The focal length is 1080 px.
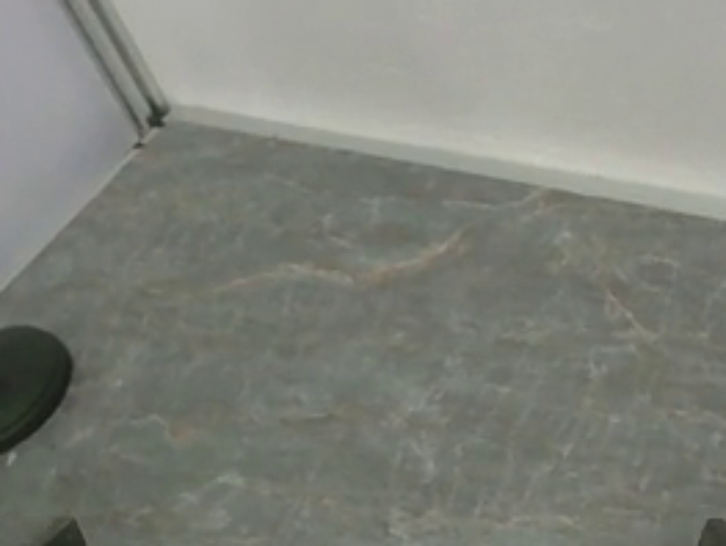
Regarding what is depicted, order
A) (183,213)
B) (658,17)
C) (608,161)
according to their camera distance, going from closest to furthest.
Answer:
1. (658,17)
2. (608,161)
3. (183,213)

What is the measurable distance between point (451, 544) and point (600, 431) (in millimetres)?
100

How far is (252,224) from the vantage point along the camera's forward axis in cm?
80.7

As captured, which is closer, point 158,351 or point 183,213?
point 158,351

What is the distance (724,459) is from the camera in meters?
0.530

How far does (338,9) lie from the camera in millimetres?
783

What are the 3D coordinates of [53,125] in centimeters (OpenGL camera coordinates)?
(-26.4, 12.4, -95.6)

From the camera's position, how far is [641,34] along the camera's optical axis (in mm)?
638

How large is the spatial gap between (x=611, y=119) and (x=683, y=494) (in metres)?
0.270

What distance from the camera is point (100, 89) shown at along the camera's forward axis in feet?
3.236

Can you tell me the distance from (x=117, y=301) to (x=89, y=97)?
0.259 meters

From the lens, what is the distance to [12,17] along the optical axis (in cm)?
91.0

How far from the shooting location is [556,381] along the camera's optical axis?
0.603 metres

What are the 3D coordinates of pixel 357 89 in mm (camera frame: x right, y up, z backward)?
(-3, 135, -831)

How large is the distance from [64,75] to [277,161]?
0.227 m

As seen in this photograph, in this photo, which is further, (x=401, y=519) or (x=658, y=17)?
(x=658, y=17)

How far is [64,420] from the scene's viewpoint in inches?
28.35

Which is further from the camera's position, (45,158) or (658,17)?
(45,158)

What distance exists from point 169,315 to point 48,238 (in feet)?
0.623

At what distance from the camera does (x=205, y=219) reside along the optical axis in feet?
2.731

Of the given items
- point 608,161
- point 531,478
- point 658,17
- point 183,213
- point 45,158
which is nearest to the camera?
point 531,478

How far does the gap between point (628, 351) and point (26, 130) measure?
0.569 metres

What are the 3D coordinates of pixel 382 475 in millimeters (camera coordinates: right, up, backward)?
(11, -114, -596)
